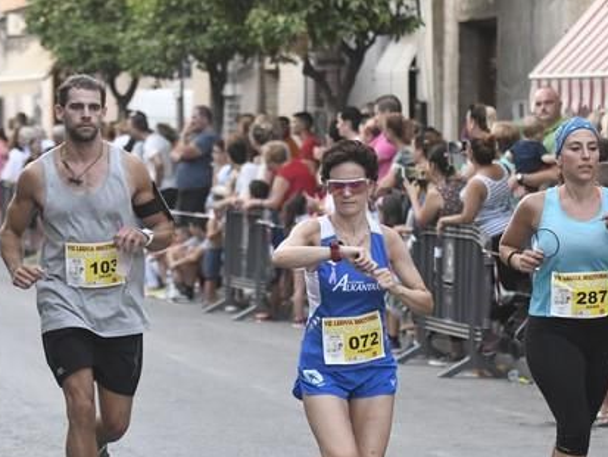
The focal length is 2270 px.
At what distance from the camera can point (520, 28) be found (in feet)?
87.1

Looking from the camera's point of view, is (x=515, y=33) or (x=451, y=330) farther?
(x=515, y=33)

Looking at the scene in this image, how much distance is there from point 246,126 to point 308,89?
10.2 metres

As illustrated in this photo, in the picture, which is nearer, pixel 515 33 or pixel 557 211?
pixel 557 211

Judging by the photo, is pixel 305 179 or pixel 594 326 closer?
pixel 594 326

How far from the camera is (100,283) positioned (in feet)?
29.4

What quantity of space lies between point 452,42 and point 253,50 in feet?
8.95

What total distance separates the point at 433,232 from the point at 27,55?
34307 mm

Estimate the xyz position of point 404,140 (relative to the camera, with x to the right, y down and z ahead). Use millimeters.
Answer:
(849, -743, 19238)

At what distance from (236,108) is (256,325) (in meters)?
16.7

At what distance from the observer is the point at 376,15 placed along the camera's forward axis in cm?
2601

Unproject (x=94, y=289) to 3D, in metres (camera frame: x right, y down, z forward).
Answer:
(-0.83, 0.24, 8.97)

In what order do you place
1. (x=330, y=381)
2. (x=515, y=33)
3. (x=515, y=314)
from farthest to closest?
(x=515, y=33) → (x=515, y=314) → (x=330, y=381)

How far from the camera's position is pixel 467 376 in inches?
649

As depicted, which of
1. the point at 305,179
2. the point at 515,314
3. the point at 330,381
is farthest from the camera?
the point at 305,179

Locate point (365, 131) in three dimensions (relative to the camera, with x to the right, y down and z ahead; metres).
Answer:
(0.54, -0.84, 19.79)

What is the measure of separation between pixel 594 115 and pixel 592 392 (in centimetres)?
903

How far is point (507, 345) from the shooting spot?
16.2 m

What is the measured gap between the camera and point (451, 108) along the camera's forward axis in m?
28.8

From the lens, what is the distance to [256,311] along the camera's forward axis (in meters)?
21.7

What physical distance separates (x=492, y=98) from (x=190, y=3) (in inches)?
163

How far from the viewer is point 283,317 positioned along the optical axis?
21.6 m

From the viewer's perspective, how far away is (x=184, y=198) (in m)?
24.0
